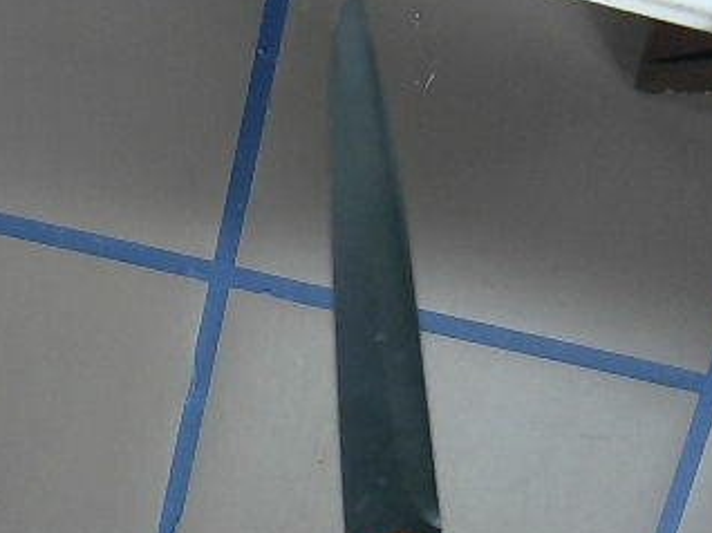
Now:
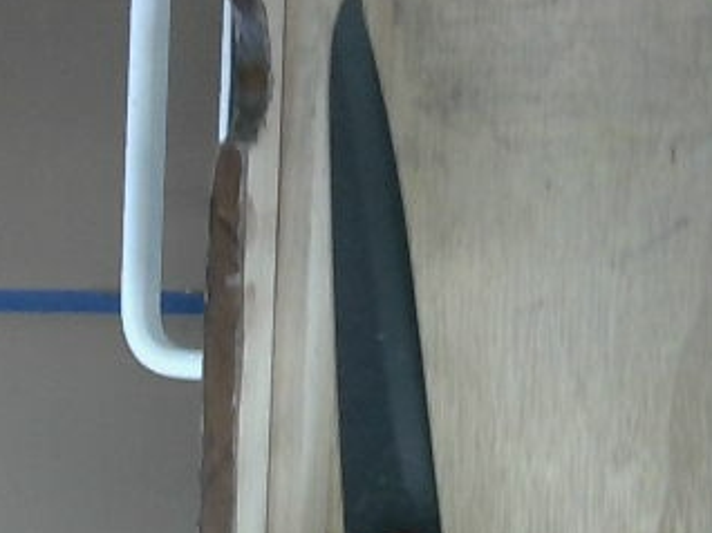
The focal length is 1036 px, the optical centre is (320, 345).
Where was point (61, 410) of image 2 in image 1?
out of view
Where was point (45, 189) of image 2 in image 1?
out of view
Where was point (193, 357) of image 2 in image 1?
out of view
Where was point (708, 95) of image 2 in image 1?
out of view
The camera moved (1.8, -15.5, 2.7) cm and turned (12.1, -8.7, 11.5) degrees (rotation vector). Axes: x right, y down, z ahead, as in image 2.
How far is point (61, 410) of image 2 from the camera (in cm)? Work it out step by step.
Match in image 1: out of view, so can't triangulate
Estimated depth ≈ 45.4 cm
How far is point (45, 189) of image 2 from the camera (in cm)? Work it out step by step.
Match in image 1: out of view, so can't triangulate
Estimated depth ≈ 45.1 cm
